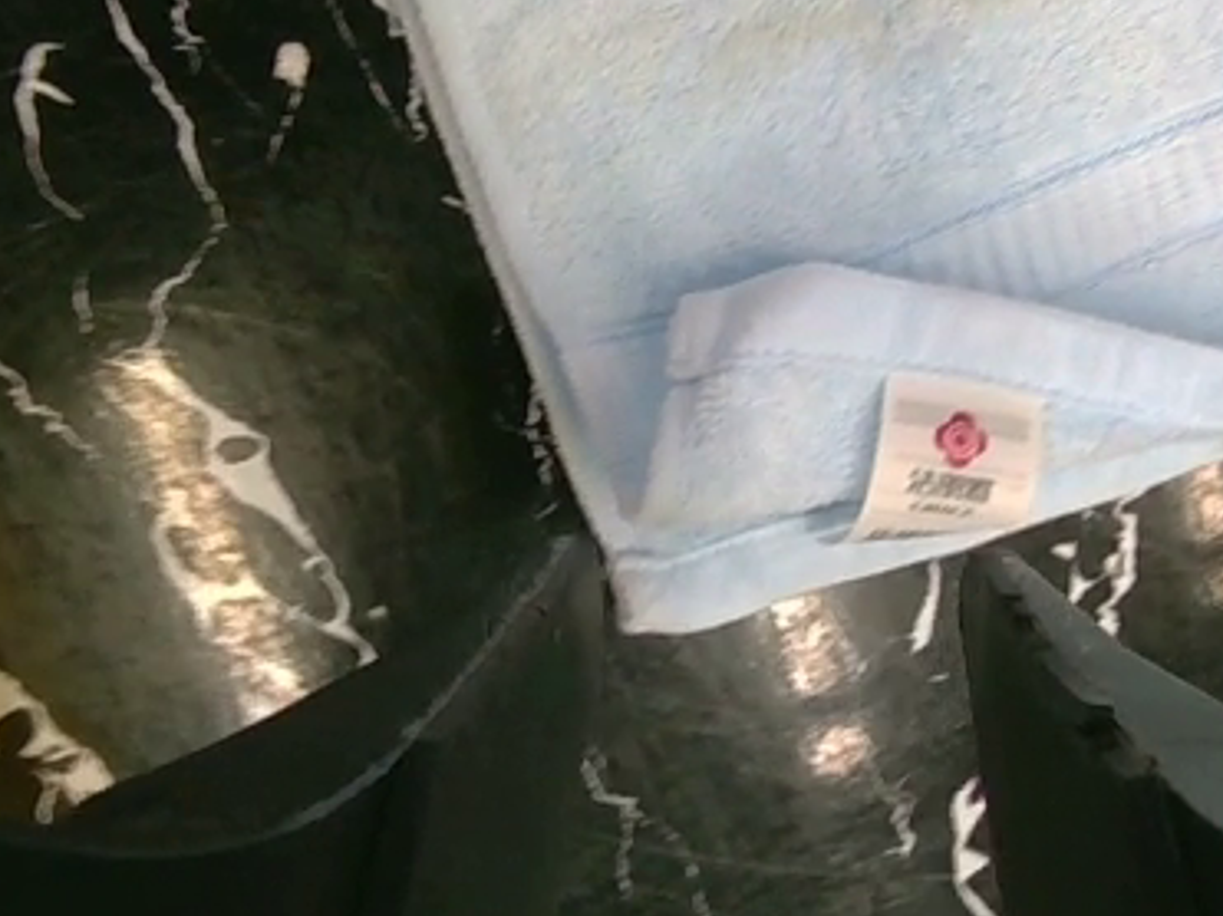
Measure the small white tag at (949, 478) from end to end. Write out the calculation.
Physical size ≈ 2.7 cm
Endpoints: (940, 533), (965, 383)
Apparent size = √((965 − 940)² + (533 − 383)²) = 152 px
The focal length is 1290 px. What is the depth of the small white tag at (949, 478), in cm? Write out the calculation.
Distance from the camera = focal length × physical size / apparent size = 1290 × 2.7 / 152 = 22.9 cm
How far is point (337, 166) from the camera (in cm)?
21.7
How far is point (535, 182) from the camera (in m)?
0.22
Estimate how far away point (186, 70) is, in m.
0.21
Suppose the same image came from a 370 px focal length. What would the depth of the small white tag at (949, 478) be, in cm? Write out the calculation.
Distance from the camera = focal length × physical size / apparent size = 370 × 2.7 / 152 = 6.6 cm
